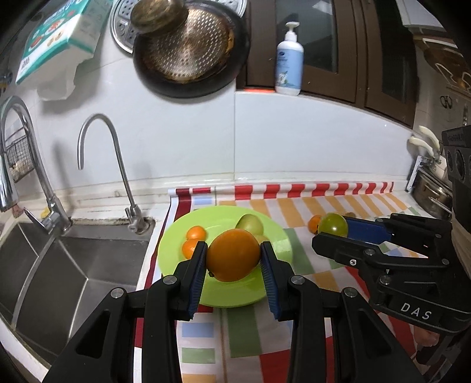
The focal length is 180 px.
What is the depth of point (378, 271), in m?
0.072
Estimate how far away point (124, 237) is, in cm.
34.3
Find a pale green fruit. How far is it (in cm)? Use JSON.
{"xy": [250, 224], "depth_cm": 29.3}
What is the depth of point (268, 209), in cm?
40.2
